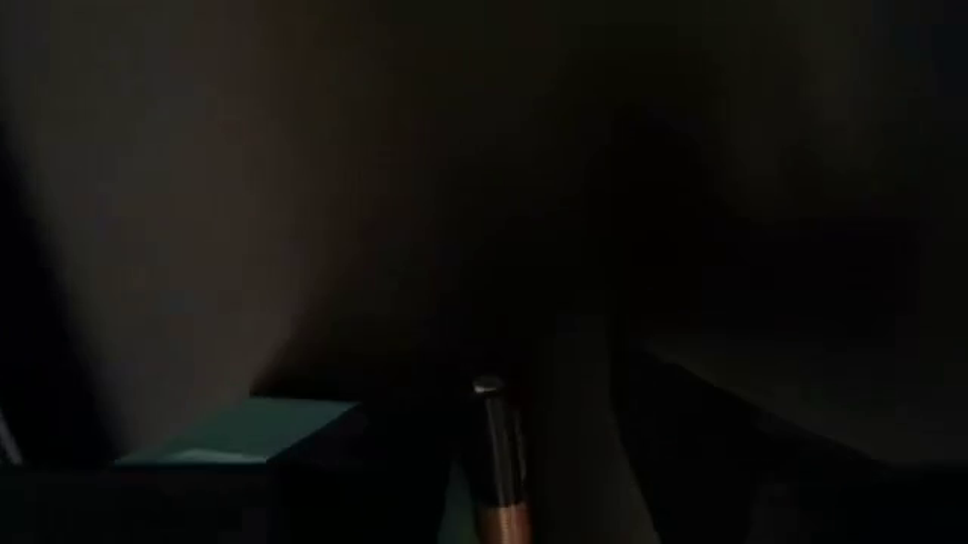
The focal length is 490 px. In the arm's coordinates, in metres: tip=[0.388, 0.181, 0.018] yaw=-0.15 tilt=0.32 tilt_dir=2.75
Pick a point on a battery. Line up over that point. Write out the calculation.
Battery: at (495, 452)
Going straight down, the gripper lands at: (543, 342)
Offset right in the image ≈ -0.010 m
Offset up in the image ≈ -0.031 m
Image right, in the arm's axes = (cos(yaw), sin(yaw)) = (cos(-0.15), sin(-0.15)) = (0.989, -0.149)
Image up, in the arm's axes = (-sin(yaw), cos(yaw)) = (0.149, 0.989)
Move = offset right * image right + offset up * image up = -0.010 * (0.989, -0.149) + (-0.031) * (0.149, 0.989) = (-0.015, -0.029) m
New position = tip + move = (0.388, 0.181) + (-0.015, -0.029) = (0.373, 0.152) m
Length of the move = sqrt((-0.015)^2 + (-0.029)^2) = 0.033 m
Lined up to begin with (within 0.02 m)? 0.033 >= 0.02, so no
